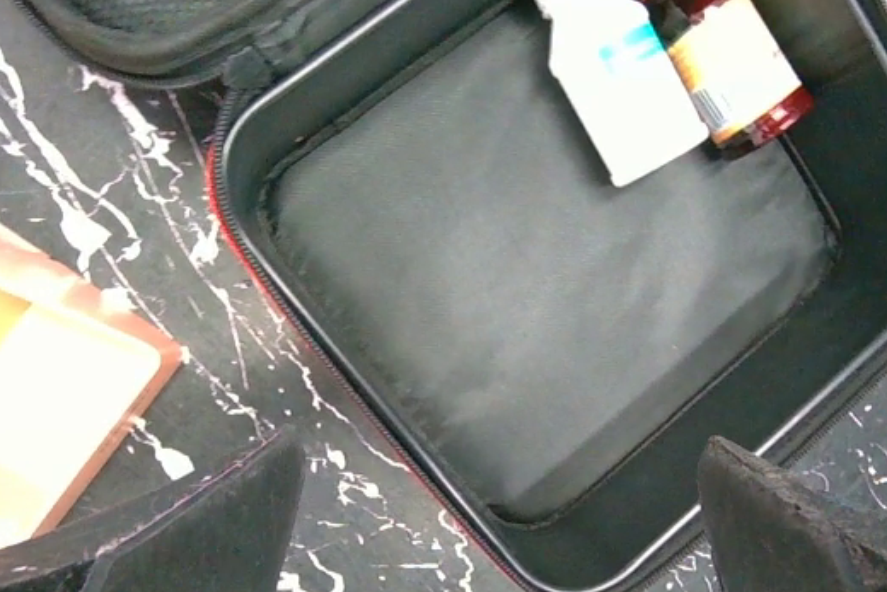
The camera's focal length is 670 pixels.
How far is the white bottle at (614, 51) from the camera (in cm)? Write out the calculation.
Real span ≈ 4.4 cm
Edge pixels: (558, 80), (654, 31)
Apparent span = √((654 − 558)² + (80 − 31)²) = 108 px
Depth = focal length × real span / apparent span = 670 × 4.4 / 108 = 27.3 cm
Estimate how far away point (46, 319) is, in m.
0.28
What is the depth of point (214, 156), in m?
0.21
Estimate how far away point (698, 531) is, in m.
0.26
